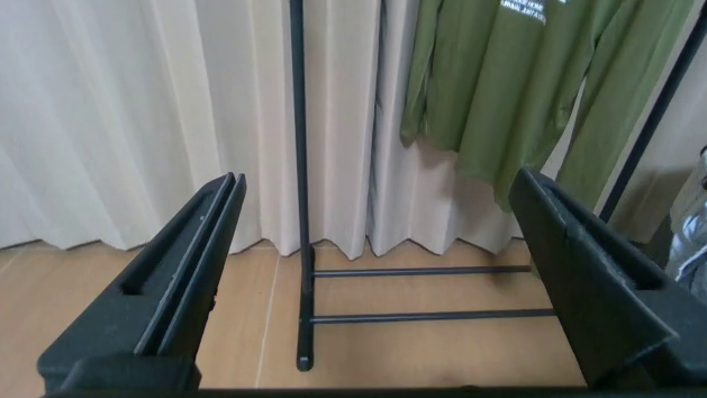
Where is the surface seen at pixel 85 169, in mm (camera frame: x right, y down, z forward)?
(-716, -80, 963)

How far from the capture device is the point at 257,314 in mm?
1010

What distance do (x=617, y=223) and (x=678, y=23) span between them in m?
0.80

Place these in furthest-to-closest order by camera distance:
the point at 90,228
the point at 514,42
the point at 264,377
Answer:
the point at 90,228, the point at 264,377, the point at 514,42

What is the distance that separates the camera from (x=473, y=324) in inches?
39.65

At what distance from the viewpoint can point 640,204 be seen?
3.558 feet

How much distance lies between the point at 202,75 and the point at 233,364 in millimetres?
695

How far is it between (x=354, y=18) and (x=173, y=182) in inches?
25.59

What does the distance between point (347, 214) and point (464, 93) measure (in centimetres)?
47.5

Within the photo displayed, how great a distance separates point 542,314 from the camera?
3.384 ft

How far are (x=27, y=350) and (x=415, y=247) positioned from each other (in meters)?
1.08

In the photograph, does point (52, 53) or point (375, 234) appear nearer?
point (52, 53)

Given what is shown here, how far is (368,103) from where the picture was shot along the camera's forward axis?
0.90 meters

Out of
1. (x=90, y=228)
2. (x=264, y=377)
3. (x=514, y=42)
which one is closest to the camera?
(x=514, y=42)

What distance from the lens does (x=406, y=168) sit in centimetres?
103.1

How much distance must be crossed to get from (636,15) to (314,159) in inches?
28.40

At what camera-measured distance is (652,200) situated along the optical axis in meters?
1.08

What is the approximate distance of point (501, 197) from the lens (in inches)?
32.15

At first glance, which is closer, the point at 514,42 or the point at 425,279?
the point at 514,42

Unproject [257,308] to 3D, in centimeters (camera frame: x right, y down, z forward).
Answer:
(-26.9, 30.7, 102.3)

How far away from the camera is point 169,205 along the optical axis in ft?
3.41

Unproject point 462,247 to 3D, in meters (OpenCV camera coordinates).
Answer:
(0.357, 0.160, 1.214)
